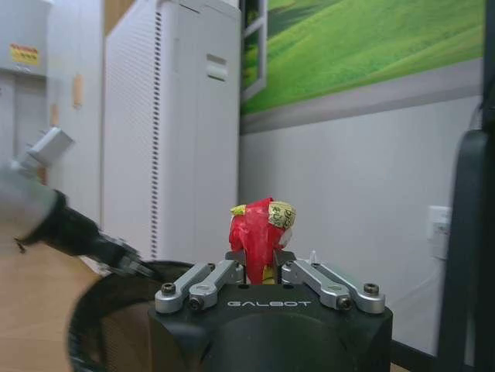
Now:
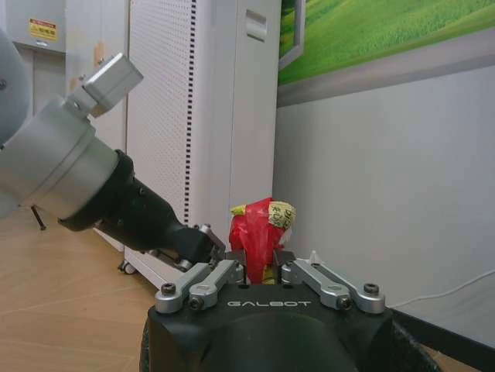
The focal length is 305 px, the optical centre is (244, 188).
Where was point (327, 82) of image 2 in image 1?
[286, 113]
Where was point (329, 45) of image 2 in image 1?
[287, 80]
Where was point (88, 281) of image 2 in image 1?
[65, 304]
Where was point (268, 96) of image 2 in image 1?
[230, 129]
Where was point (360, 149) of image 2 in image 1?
[315, 175]
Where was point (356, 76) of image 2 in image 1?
[310, 109]
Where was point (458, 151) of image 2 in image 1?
[393, 179]
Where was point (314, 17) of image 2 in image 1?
[274, 54]
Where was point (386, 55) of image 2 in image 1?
[334, 91]
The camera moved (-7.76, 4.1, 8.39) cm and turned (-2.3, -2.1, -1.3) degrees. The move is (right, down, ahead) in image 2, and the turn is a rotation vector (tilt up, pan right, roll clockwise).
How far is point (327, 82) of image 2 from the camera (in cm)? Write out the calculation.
Same point in image 1: (286, 113)
Lens distortion: small
With the camera's turn undone = (286, 113) rotated by (2.3, 2.1, 1.3) degrees = (300, 101)
Shift in x = 300 − 327 = -27 px
Pixels from centre = 300 − 244 = 56 px
Depth = (focal length × move right − pixels from centre × move ahead) / shift = (305 × (-7.76) − 56 × 8.39) / (-27) = (-2366.8 − 469.84) / (-27) = -2836.64 / (-27) = 105.1 cm
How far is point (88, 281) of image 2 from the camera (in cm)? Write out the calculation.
Same point in image 1: (65, 304)
Lens distortion: small
With the camera's turn undone = (65, 304) rotated by (2.3, 2.1, 1.3) degrees = (80, 284)
Shift in x = 80 − 88 = -8 px, too small to triangulate
Estimated depth ≈ 111.3 cm
